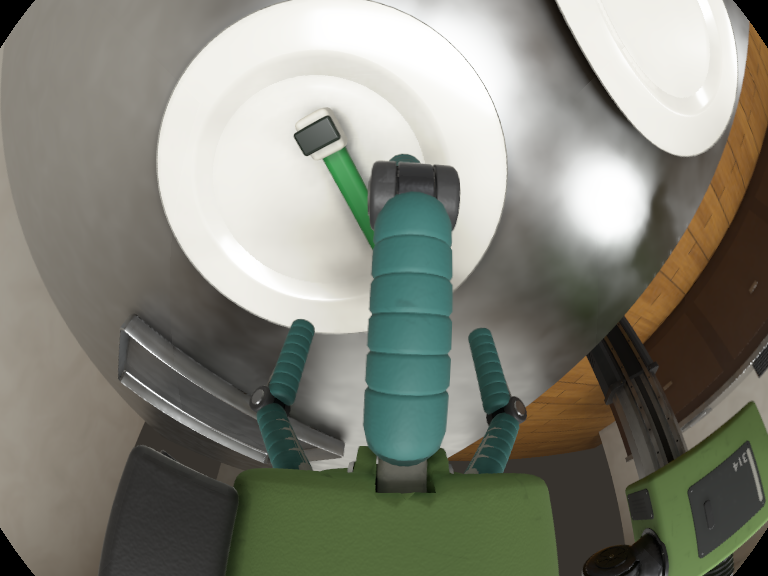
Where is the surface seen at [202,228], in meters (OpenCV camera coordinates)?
(-0.145, -0.048, 0.182)

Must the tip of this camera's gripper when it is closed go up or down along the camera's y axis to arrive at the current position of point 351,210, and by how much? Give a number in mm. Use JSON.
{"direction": "up", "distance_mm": 52}

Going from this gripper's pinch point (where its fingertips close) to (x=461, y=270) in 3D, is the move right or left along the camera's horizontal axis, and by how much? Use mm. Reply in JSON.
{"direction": "right", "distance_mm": 52}

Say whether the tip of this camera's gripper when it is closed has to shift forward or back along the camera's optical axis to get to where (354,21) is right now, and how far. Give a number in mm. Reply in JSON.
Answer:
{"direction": "back", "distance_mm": 35}

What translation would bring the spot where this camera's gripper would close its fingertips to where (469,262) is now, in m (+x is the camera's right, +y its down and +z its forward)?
(0.057, -0.020, 0.061)

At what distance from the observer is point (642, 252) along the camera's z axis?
0.616ft

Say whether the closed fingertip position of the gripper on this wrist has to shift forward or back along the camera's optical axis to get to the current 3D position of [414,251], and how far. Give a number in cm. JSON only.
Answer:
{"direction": "back", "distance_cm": 9.1}

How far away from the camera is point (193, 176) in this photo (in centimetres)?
15.5

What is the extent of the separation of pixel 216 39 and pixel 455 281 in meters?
0.241

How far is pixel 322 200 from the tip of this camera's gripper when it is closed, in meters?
0.091

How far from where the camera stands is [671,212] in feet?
0.509

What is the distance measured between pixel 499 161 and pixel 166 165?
0.235 metres

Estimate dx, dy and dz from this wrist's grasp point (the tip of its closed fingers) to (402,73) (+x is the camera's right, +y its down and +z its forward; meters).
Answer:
(0.005, -0.119, -0.014)

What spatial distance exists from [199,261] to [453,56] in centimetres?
24.2

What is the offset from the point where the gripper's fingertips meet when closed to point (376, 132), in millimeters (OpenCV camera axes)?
(-10, -96, 17)

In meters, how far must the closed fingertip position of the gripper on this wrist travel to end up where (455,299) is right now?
0.120

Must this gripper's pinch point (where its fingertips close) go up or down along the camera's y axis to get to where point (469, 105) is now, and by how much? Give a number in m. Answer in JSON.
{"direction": "up", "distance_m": 0.104}

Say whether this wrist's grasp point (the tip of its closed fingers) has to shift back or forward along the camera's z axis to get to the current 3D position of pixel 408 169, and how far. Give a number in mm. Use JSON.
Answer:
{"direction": "back", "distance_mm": 86}

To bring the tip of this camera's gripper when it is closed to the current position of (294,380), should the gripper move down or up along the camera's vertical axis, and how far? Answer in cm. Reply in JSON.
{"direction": "down", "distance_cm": 4.2}

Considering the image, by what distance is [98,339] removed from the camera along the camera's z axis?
0.354 meters
